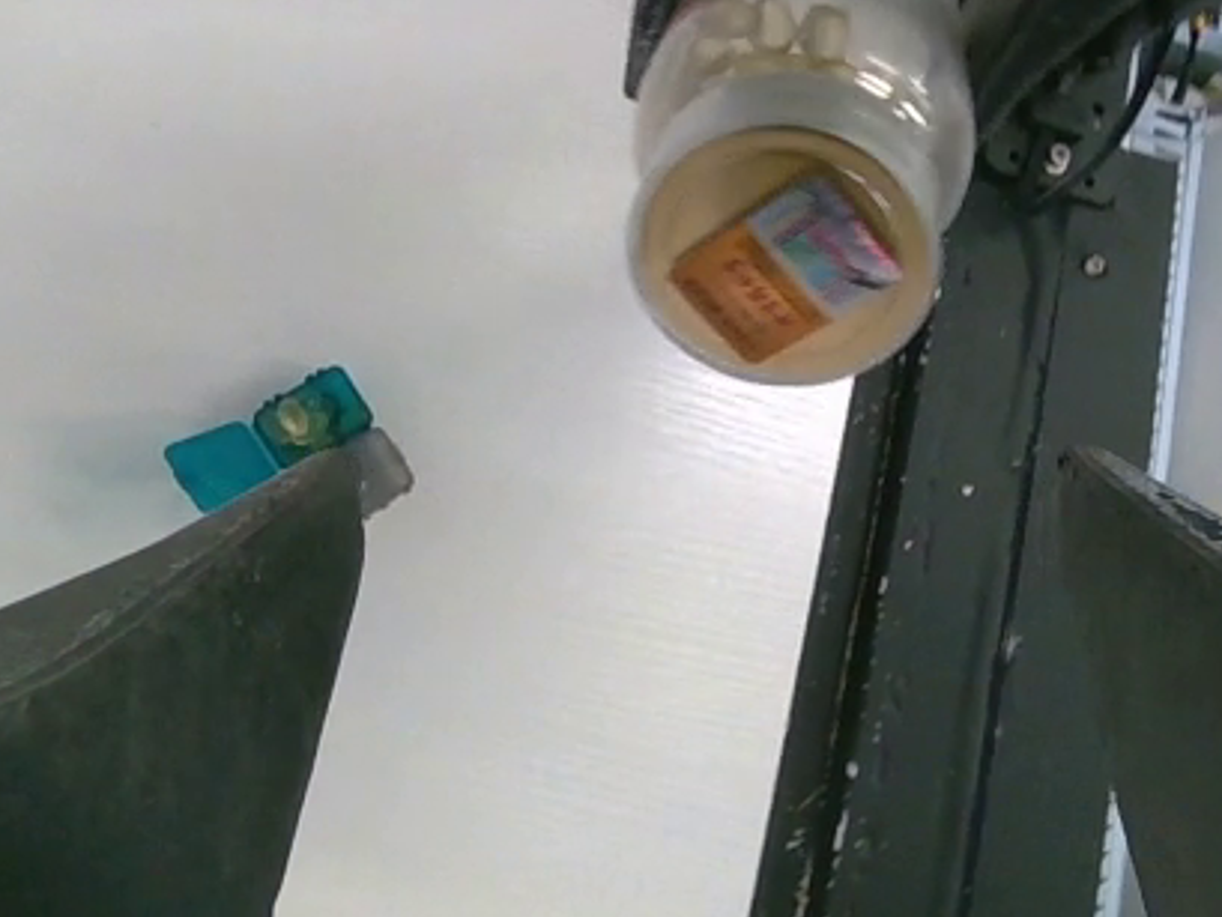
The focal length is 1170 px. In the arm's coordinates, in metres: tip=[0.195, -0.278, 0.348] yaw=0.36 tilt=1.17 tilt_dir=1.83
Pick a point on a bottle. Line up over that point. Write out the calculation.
Bottle: pixel (808, 123)
Where the gripper would land: (523, 605)
Offset right in the picture ≈ 0.008 m
Offset up in the picture ≈ 0.040 m
Picture right, in the arm's axes = (cos(yaw), sin(yaw)) = (cos(0.36), sin(0.36)) = (0.936, 0.352)
Picture up, in the arm's axes = (-sin(yaw), cos(yaw)) = (-0.352, 0.936)
Move = offset right × picture right + offset up × picture up = 0.008 × (0.936, 0.352) + 0.040 × (-0.352, 0.936) = (-0.007, 0.040) m
Goal = tip + move = (0.195, -0.278) + (-0.007, 0.040) = (0.188, -0.238) m
Length of the move = √((-0.007)² + 0.040²) = 0.041 m
Lined up already (within 0.02 m)? 0.041 ≥ 0.02, so no
